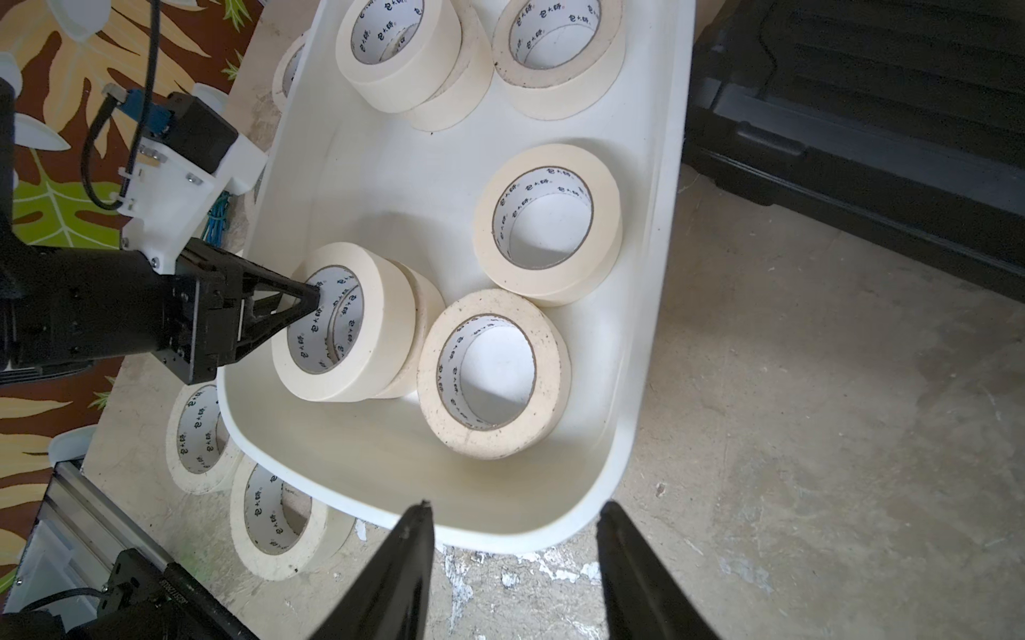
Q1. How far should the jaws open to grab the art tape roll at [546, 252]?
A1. 120 millimeters

